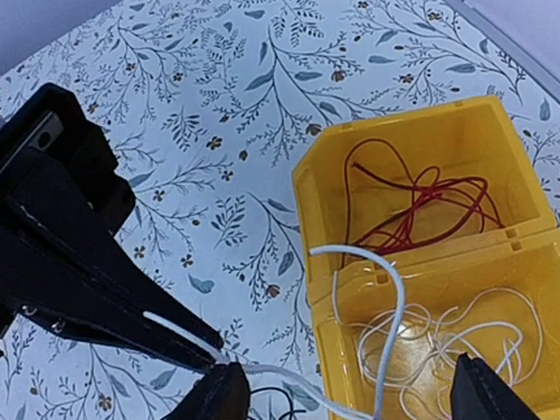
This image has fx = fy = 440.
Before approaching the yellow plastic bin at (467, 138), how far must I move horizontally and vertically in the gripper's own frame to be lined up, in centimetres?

right: 10 cm, down: 5 cm

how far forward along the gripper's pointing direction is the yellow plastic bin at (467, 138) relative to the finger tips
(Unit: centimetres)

26 cm

